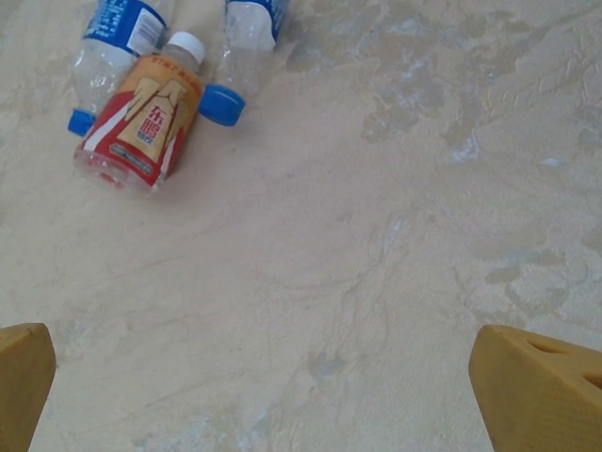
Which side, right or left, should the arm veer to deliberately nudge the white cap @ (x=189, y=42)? left
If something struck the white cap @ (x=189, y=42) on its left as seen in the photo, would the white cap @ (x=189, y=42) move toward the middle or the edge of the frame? the middle
